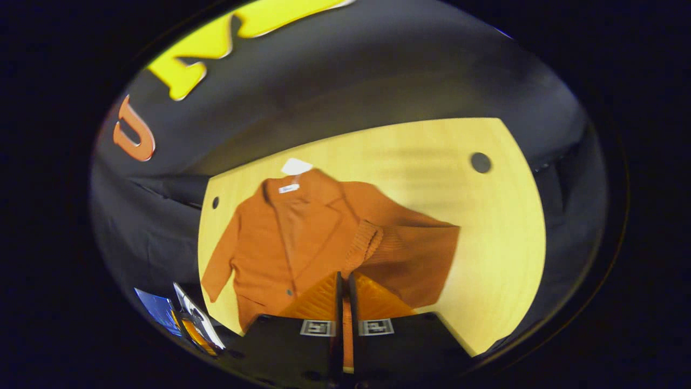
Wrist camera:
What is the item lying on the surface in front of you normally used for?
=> Wearing on the upper body
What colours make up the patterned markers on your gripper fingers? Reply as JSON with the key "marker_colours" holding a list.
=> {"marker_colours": ["black", "white"]}
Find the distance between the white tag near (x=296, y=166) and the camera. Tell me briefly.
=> Looks like 42.9 cm.
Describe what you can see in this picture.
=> A rust-orange jacket or cardigan lies on a light wood-coloured table beneath the gripper, with dark surroundings and large yellow and orange letters at the upper left.
